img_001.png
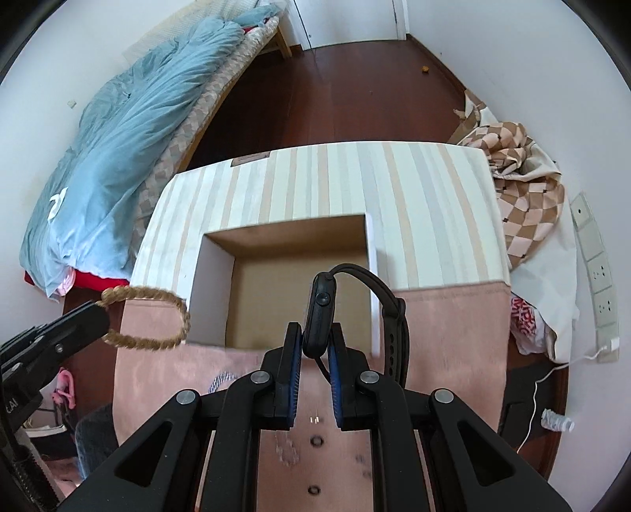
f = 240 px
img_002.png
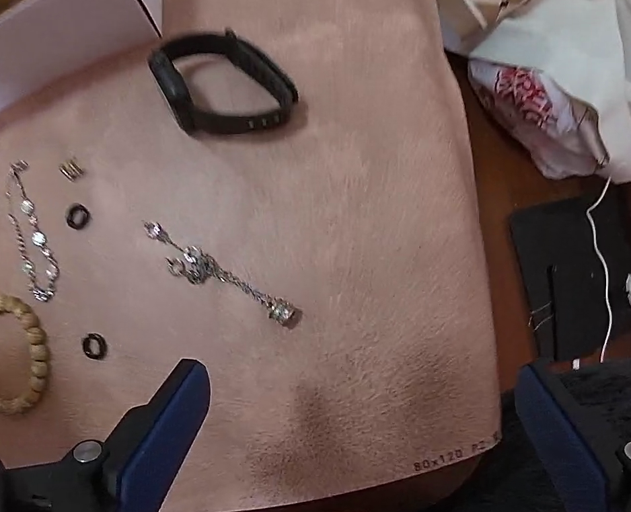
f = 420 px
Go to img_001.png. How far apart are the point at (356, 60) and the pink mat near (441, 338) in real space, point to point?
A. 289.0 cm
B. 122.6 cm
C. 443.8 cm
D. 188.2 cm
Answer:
D
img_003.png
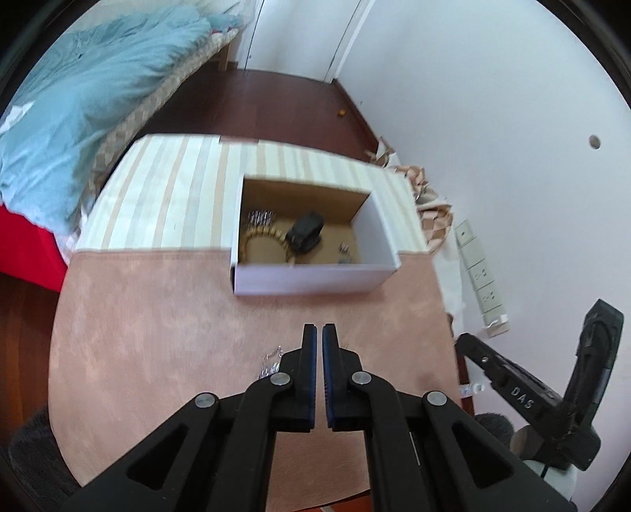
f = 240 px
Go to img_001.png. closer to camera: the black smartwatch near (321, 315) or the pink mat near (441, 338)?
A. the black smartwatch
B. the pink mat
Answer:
A
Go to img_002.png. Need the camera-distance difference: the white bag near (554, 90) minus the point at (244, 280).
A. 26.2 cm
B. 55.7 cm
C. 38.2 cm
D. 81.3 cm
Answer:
A
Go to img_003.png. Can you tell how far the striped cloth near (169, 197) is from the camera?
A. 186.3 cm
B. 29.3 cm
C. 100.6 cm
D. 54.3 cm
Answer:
B
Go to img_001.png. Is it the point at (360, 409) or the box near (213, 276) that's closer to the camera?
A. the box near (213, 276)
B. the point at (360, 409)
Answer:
B
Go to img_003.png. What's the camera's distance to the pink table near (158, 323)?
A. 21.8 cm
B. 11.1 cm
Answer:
A
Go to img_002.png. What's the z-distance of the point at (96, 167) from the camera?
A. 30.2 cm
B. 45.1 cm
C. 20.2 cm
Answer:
C
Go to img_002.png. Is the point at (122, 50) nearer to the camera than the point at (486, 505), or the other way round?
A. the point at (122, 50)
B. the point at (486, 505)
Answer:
B
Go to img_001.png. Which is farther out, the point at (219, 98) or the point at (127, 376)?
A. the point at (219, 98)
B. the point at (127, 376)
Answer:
A
